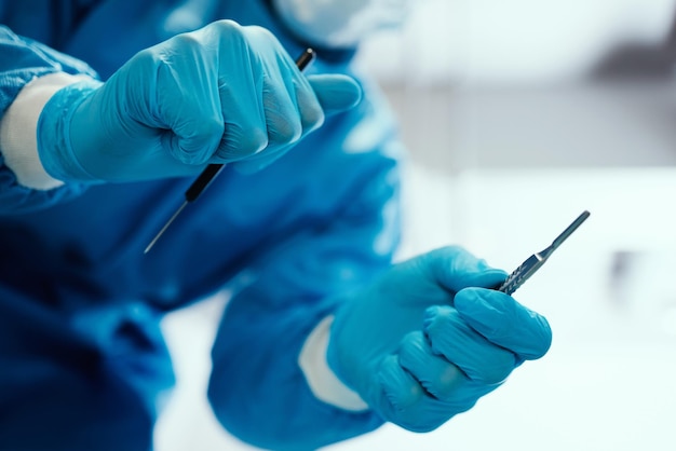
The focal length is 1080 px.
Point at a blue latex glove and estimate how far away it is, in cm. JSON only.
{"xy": [189, 109], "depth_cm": 58.9}
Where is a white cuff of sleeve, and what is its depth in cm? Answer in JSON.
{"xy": [324, 372], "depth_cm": 77.1}
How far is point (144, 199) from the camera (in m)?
0.780
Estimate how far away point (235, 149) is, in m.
0.611
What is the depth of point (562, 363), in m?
0.887
